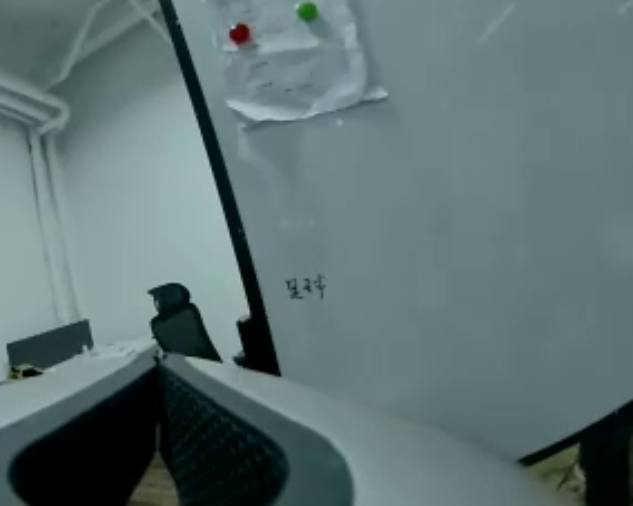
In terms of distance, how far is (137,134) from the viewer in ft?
7.548

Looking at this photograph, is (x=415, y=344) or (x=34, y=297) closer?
(x=415, y=344)

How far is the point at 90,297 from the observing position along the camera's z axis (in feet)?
7.712

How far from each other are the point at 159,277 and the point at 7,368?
4.192 ft

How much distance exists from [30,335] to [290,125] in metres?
2.484

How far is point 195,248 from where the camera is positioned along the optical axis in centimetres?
235.5

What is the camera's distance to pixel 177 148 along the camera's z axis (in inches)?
91.15

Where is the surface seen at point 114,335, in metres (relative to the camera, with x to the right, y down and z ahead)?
(-1.533, 0.727, 2.364)

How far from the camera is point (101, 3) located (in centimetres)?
181.7

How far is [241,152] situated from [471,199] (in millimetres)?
309

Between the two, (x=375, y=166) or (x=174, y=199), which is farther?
(x=174, y=199)

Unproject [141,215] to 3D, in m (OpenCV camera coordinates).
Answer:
(-1.310, -0.269, 2.332)

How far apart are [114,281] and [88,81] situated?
73.87 inches

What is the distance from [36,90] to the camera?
175.8cm

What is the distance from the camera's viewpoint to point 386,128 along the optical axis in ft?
1.477

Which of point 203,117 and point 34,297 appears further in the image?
point 34,297

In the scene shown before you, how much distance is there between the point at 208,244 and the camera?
92.64 inches

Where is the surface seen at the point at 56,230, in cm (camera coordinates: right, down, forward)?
(-208.6, -12.2, 220.6)

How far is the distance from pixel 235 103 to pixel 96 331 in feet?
8.773

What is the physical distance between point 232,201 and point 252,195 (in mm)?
29

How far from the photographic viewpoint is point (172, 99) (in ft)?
7.535
